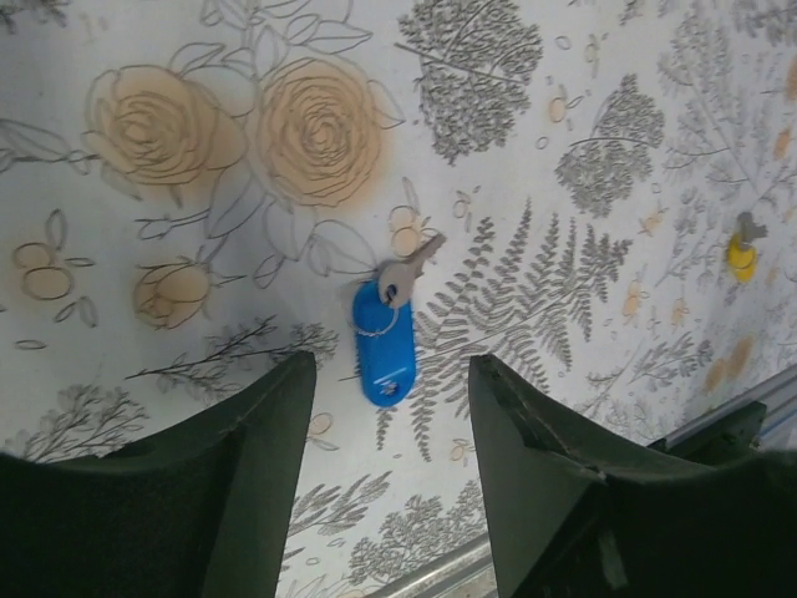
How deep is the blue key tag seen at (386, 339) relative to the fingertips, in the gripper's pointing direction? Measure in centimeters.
1.4 centimeters.
